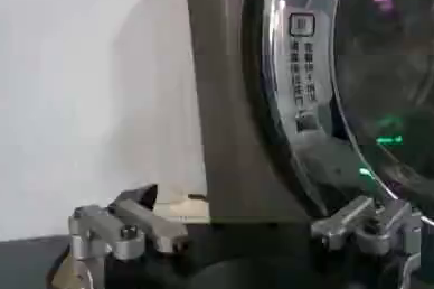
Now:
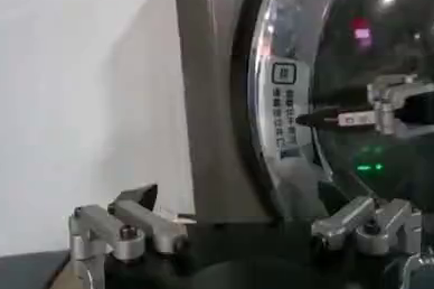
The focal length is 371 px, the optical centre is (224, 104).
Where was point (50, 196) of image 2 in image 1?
[60, 180]
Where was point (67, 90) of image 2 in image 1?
[75, 72]
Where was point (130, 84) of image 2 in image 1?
[138, 66]
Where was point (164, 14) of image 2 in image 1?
out of view
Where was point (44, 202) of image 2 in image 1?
[54, 186]
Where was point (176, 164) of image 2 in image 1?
[186, 147]
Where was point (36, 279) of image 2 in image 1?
[47, 263]
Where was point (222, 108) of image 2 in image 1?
[233, 75]
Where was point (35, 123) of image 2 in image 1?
[43, 107]
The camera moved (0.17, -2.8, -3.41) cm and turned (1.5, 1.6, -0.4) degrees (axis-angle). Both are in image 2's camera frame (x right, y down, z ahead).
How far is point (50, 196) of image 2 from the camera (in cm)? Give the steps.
Match in image 1: (60, 180)
Lens distortion: small
With the camera's turn undone = (60, 180) rotated by (-1.5, -1.6, 0.4) degrees = (46, 190)
Shift in y = 190 − 196 = -6 px, too small to triangulate
Depth ≈ 128.3 cm
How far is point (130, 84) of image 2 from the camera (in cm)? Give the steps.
Match in image 1: (138, 66)
Lens distortion: small
With the camera's turn undone = (138, 66) rotated by (-1.5, -1.6, 0.4) degrees = (127, 75)
Shift in y = 75 − 84 = -9 px, too small to triangulate
Depth ≈ 127.2 cm
